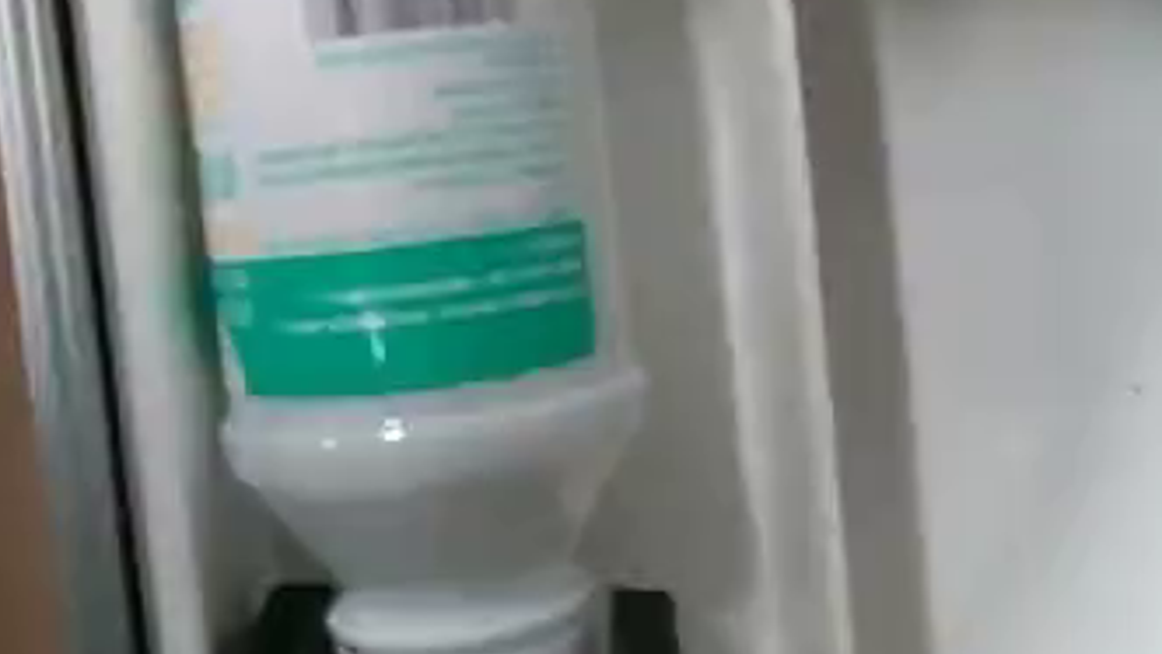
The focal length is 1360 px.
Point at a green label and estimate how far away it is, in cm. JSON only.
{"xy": [481, 306], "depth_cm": 12.9}
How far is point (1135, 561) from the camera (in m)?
0.176
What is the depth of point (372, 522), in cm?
13.5
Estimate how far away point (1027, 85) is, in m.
0.172
